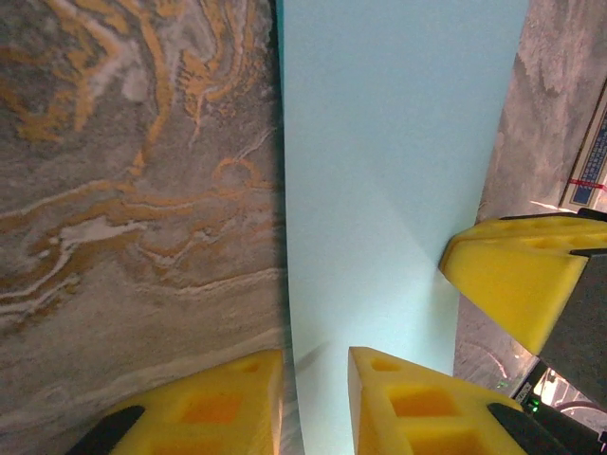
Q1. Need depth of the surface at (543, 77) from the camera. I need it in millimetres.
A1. From where the picture was taken, the surface at (543, 77) is about 159 mm away.

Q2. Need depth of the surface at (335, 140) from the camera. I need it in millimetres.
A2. From where the picture was taken, the surface at (335, 140) is about 82 mm away.

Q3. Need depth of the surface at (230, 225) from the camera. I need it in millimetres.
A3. From where the picture was taken, the surface at (230, 225) is about 71 mm away.

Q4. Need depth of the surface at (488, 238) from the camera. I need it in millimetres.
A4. From where the picture was taken, the surface at (488, 238) is about 132 mm away.

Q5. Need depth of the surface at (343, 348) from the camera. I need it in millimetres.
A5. From where the picture was taken, the surface at (343, 348) is about 112 mm away.

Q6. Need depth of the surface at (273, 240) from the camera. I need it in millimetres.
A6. From where the picture was taken, the surface at (273, 240) is about 80 mm away.

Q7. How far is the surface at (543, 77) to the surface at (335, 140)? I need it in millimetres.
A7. The segment joining the surface at (543, 77) and the surface at (335, 140) has a length of 131 mm.

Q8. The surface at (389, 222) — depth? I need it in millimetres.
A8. From the viewpoint of this photo, the surface at (389, 222) is 107 mm away.

